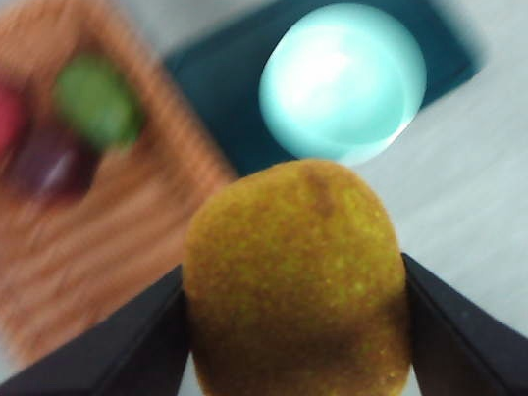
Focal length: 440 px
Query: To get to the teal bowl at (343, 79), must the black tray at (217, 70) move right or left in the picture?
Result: right
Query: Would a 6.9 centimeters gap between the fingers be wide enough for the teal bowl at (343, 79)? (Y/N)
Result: N.
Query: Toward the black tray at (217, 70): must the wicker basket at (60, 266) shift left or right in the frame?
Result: right
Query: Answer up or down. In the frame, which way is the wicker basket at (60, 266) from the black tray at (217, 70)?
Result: down
